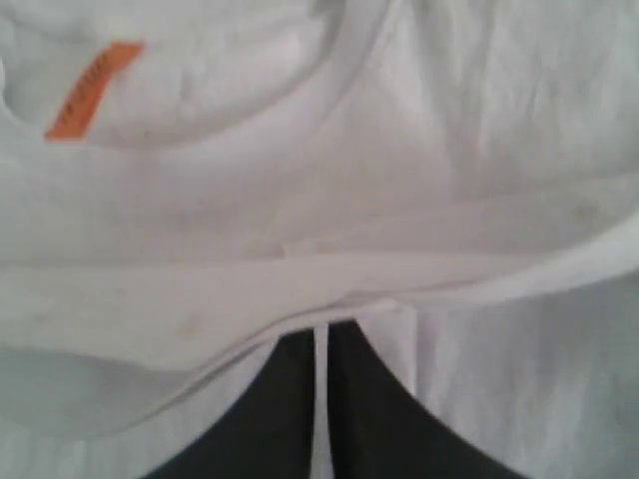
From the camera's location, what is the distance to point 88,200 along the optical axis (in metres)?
0.192

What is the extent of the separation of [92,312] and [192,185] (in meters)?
0.058

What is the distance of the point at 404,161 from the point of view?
0.164 metres

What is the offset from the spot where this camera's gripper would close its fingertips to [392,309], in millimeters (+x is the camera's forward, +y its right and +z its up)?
(35, 22, 5)

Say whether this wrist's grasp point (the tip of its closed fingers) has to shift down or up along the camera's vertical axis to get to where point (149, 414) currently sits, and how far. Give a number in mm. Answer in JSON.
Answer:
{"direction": "down", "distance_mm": 33}

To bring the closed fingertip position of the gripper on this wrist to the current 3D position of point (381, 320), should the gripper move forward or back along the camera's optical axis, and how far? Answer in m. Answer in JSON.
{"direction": "forward", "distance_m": 0.035}

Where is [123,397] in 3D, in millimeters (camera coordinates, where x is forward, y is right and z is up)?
(171, -67, -62)

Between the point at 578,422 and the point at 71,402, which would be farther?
the point at 71,402

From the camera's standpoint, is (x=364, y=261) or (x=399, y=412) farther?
(x=364, y=261)

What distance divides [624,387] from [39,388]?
18.8cm

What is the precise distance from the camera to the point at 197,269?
0.579 feet

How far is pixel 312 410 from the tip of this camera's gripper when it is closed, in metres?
0.038

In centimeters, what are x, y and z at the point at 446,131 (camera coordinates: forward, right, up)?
(16.1, 4.2, 2.8)

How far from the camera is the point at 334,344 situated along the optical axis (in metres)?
0.099

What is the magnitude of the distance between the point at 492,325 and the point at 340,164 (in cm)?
7.1

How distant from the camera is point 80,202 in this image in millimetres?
193

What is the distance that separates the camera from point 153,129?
7.68 inches

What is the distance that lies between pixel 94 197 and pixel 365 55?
0.380 ft

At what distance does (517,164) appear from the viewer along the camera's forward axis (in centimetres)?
15.4

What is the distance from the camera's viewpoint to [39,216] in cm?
19.5

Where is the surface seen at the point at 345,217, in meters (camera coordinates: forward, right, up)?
(0.166, 0.009, 0.000)

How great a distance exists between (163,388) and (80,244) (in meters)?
0.065

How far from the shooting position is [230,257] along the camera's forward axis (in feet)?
0.572

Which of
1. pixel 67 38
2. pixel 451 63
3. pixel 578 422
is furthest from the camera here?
pixel 67 38

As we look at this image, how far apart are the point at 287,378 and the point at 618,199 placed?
114mm

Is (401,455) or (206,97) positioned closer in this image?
(401,455)

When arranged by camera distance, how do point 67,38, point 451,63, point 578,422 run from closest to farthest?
1. point 578,422
2. point 451,63
3. point 67,38
